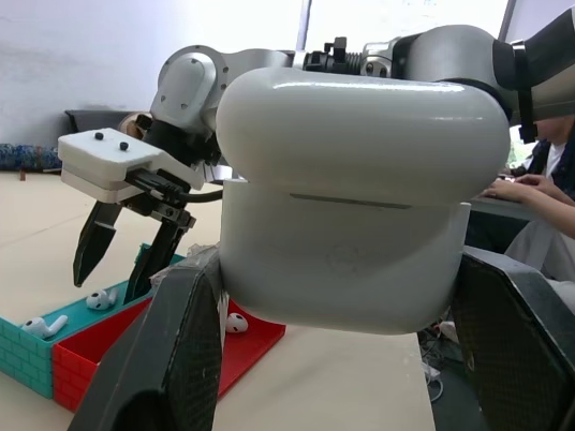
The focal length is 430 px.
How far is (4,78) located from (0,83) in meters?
0.01

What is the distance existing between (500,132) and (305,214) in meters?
0.04

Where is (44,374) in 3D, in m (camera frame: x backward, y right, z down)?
(-0.226, -0.133, 0.087)

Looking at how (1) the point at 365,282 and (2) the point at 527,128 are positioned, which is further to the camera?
(2) the point at 527,128

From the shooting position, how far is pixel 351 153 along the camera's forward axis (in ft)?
0.24

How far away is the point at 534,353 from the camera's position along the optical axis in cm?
6.3

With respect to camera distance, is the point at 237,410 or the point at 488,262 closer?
the point at 488,262

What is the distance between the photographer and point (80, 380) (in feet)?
0.70

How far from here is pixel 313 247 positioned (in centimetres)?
8.8

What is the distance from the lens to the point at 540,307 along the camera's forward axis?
66 mm

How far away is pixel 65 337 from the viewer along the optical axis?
22.5 cm

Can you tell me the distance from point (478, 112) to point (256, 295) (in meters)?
0.06

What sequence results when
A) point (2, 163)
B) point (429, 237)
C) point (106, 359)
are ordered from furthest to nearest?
point (2, 163) → point (429, 237) → point (106, 359)

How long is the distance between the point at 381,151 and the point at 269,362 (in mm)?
247

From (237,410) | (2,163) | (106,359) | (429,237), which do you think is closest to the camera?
(106,359)

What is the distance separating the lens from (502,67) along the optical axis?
284 millimetres

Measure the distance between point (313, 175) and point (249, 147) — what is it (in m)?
0.01

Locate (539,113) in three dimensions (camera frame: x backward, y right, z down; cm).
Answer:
(-29.6, 17.6, -7.2)

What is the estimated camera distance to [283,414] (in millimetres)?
243

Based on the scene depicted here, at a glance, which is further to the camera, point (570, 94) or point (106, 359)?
point (570, 94)

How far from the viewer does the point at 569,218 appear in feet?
3.15

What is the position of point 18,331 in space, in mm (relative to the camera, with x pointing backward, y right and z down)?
(-234, -151, 66)

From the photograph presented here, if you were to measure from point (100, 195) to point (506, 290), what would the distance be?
9.29 inches
